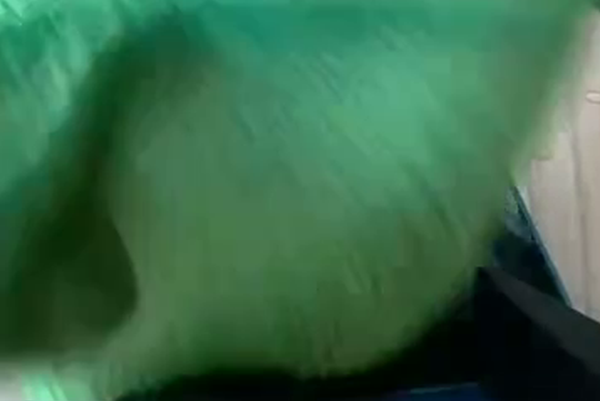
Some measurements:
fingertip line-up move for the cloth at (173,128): 3.0 cm to the left, then 4.2 cm up
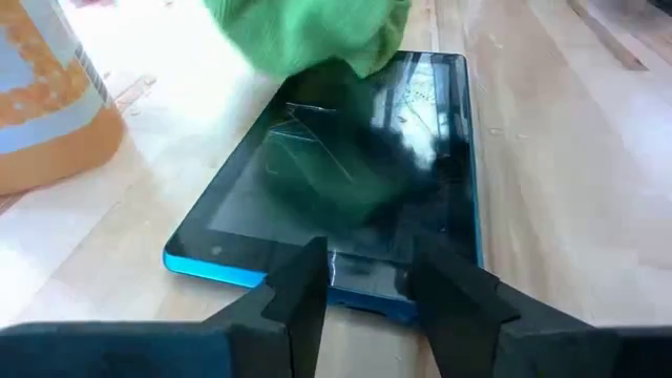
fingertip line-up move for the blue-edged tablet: 0.7 cm to the left, then 1.2 cm up
